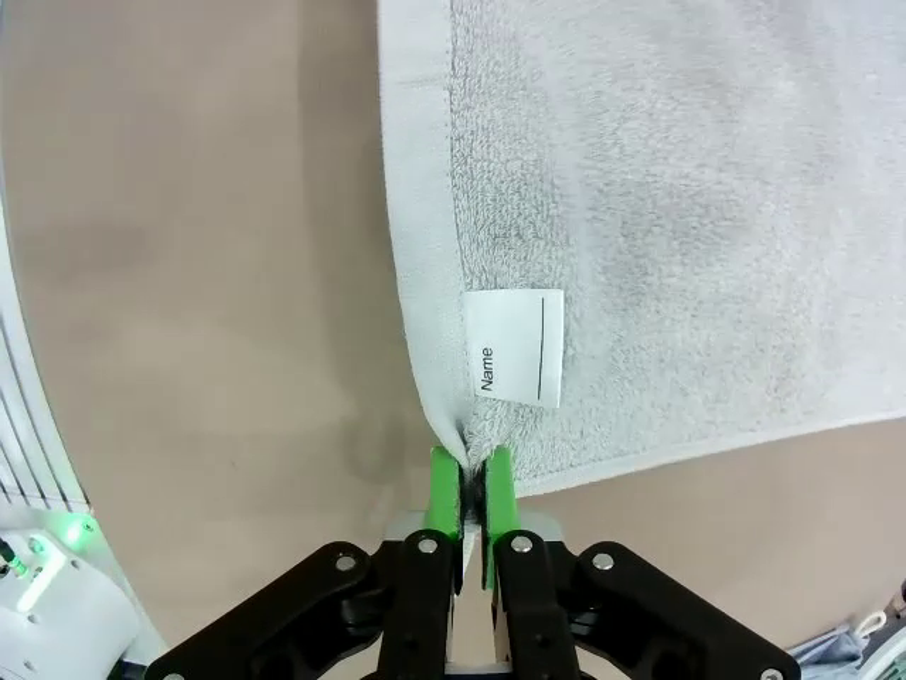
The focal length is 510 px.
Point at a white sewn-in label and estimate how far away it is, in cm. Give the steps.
Pixel: (515, 347)
Edges: (513, 289), (513, 401)
Apparent size = 401 − 289 = 112 px
Real size ≈ 3.5 cm
Depth = focal length × real size ÷ apparent size = 510 × 3.5 ÷ 112 = 15.9 cm
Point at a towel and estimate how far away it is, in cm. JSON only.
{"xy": [678, 213], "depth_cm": 14.4}
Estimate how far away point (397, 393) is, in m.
0.180
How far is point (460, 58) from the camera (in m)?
0.125
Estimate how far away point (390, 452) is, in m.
0.190
